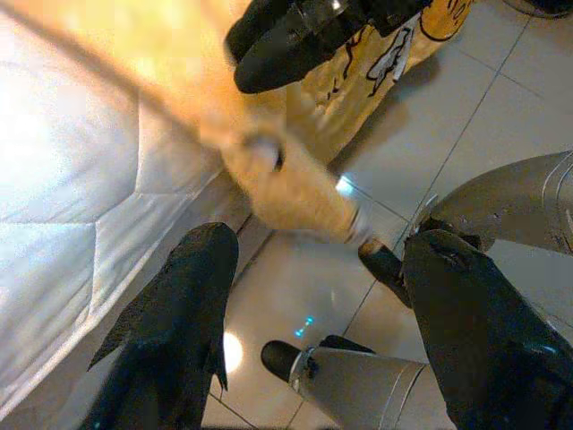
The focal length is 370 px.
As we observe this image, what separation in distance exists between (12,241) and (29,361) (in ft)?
0.287

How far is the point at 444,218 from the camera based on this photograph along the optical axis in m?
0.490

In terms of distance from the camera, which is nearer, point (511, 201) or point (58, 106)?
point (58, 106)

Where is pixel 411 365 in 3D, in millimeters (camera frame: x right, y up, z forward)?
(96, -118, 286)

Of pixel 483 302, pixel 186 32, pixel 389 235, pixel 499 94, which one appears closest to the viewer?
pixel 483 302

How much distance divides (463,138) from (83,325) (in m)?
0.930

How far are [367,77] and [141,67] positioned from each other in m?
0.405

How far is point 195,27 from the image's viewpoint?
202 millimetres

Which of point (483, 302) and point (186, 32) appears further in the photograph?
point (186, 32)

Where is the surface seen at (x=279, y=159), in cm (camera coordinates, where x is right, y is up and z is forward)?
(-0.7, 4.1, 26.3)

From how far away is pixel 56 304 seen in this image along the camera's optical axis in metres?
0.247

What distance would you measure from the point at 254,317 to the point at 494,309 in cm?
71.2

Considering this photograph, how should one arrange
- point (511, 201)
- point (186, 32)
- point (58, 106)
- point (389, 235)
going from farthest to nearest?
point (389, 235), point (511, 201), point (58, 106), point (186, 32)

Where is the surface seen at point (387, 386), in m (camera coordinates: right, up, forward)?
(0.078, -0.136, 0.288)

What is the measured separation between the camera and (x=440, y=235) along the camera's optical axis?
0.302ft

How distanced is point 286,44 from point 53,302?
0.225 m

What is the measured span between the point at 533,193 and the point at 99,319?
0.393 m

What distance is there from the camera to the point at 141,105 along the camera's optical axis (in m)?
0.257

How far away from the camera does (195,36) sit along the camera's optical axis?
20.3cm

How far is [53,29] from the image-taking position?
0.222 m

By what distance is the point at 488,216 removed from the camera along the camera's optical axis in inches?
16.00

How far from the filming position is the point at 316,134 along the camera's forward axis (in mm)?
469

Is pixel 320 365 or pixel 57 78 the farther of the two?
pixel 320 365
